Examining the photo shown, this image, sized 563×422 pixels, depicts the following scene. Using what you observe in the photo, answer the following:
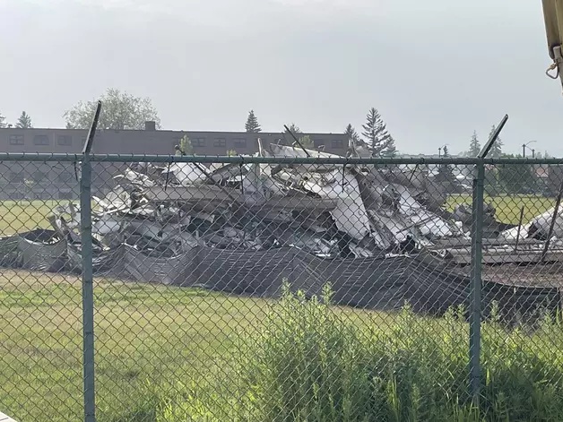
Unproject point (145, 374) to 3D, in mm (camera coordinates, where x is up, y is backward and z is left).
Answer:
(-1488, -5266, 1239)

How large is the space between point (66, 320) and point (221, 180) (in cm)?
462

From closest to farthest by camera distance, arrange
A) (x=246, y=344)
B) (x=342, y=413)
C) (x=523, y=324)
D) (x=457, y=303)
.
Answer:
(x=342, y=413) < (x=246, y=344) < (x=523, y=324) < (x=457, y=303)

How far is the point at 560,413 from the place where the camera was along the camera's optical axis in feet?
12.5

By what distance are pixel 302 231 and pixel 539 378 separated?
24.3 feet

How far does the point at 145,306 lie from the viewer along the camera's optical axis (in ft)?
27.7

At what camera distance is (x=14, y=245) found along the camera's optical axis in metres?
12.2

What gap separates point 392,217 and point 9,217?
14.4m

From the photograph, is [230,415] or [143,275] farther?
[143,275]

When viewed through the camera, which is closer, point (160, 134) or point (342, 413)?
point (342, 413)

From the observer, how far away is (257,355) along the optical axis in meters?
3.98

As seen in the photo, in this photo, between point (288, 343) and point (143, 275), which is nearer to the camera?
point (288, 343)

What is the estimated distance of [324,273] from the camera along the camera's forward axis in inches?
334

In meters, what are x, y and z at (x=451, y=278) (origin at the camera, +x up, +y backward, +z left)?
(-0.89, -7.63, -2.24)

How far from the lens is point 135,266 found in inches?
424

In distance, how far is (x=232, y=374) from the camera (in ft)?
14.1

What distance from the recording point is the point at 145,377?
5.00 metres

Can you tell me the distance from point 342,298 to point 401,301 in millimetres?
878

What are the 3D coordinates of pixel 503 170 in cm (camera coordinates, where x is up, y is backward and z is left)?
(39, -564, -217)

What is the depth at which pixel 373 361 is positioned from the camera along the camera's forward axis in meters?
3.95

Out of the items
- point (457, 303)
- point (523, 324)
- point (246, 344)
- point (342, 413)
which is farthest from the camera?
point (457, 303)

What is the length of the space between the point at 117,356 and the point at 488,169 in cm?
405

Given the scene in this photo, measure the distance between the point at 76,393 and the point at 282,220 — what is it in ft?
22.1
